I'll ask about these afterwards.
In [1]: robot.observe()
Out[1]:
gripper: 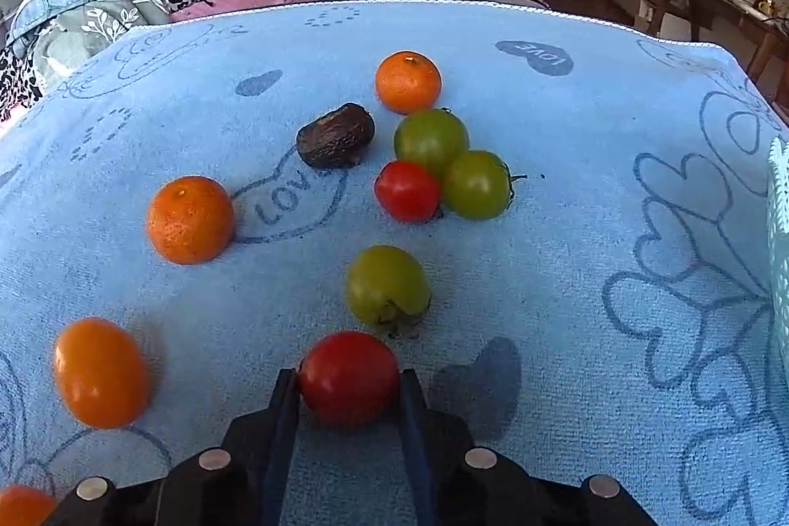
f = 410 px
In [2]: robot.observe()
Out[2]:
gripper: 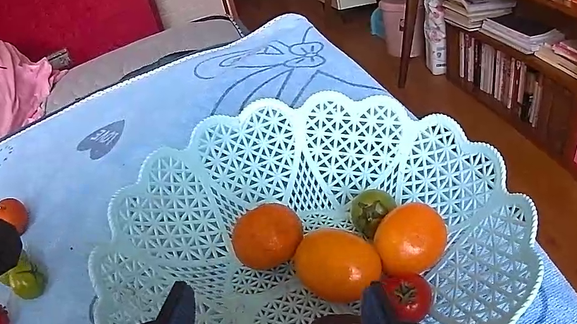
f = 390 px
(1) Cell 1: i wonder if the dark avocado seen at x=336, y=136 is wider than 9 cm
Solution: nope
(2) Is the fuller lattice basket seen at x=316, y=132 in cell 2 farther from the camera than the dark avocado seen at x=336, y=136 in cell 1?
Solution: yep
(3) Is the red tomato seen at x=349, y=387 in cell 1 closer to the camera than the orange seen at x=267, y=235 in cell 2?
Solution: yep
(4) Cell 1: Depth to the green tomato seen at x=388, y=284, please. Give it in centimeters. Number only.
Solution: 13.2
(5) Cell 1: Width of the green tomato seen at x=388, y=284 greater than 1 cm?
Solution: yep
